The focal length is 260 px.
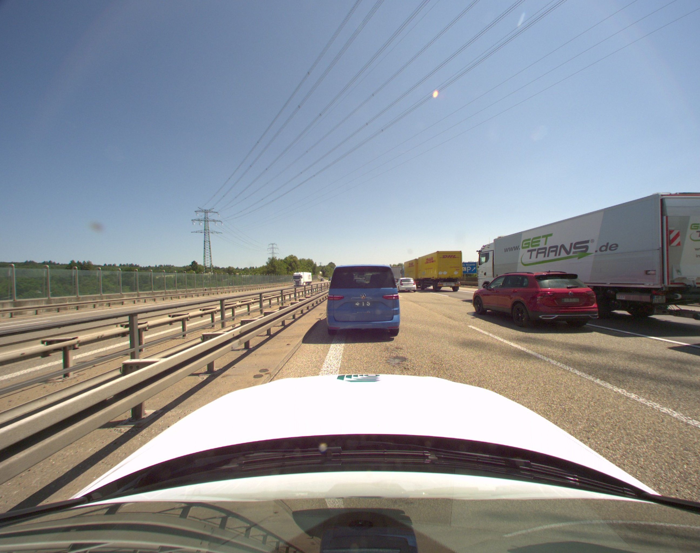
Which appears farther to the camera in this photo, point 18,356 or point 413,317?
point 413,317

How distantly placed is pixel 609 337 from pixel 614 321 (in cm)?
306

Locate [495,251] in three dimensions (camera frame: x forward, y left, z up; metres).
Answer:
(14.78, -7.92, 1.29)

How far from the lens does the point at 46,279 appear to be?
2027 centimetres

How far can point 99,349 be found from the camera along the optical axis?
21.4 ft

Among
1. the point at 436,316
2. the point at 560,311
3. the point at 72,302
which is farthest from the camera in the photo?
the point at 72,302

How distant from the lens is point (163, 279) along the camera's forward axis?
106 feet

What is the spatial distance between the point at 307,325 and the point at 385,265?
3016 millimetres

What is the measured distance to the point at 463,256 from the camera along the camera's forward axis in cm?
2606

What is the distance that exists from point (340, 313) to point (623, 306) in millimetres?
9167

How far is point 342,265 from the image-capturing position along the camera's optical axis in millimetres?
6649

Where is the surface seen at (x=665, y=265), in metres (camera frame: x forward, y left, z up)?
(6.84, -8.11, 0.26)

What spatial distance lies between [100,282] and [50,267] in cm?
407

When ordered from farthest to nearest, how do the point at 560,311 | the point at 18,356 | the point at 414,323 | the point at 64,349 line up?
1. the point at 414,323
2. the point at 560,311
3. the point at 64,349
4. the point at 18,356

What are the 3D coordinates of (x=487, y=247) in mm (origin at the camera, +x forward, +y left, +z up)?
(16054, -8155, 1641)

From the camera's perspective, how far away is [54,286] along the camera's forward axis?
20.6m

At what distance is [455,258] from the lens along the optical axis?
85.5 feet

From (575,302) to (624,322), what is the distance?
3008 mm

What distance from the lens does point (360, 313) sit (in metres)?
6.33

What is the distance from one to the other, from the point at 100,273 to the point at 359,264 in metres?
29.5

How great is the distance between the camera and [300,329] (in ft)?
23.9

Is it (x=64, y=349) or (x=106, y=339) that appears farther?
(x=106, y=339)
